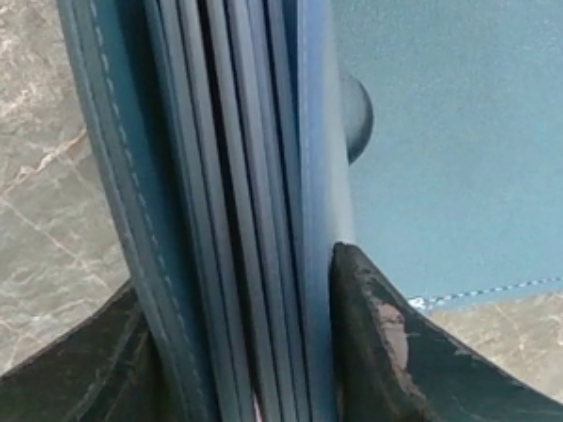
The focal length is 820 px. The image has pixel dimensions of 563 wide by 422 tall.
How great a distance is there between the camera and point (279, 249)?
0.12 m

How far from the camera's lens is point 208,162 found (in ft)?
0.36

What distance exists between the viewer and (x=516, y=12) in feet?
0.53

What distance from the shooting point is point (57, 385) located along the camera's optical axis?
0.281 ft

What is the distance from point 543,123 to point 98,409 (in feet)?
0.41

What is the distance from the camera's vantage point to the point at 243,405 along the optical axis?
0.12 meters

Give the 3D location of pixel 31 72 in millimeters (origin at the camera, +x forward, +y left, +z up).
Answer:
(159, 50, 28)

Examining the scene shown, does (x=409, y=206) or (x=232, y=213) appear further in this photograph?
(x=409, y=206)

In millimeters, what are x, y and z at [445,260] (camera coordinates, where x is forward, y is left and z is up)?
(185, -37, -11)

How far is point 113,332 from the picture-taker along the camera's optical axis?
4.00 inches

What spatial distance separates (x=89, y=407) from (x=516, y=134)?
0.12 m

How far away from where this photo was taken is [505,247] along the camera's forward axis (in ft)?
0.61

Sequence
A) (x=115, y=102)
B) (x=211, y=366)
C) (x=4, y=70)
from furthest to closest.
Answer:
(x=4, y=70) → (x=211, y=366) → (x=115, y=102)

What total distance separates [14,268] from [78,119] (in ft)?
0.12

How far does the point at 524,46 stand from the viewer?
164 mm

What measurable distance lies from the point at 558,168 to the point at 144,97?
10.6cm

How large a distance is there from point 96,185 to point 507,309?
0.10m

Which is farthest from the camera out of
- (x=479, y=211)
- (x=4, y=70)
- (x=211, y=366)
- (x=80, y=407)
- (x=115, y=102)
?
(x=479, y=211)

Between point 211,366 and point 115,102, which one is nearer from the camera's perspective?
point 115,102

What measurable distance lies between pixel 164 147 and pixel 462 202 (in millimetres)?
87

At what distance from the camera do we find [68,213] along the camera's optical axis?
17.4 centimetres

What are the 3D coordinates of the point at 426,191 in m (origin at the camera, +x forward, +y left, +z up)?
(0.176, -0.031, 0.004)

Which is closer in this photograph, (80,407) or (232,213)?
(80,407)
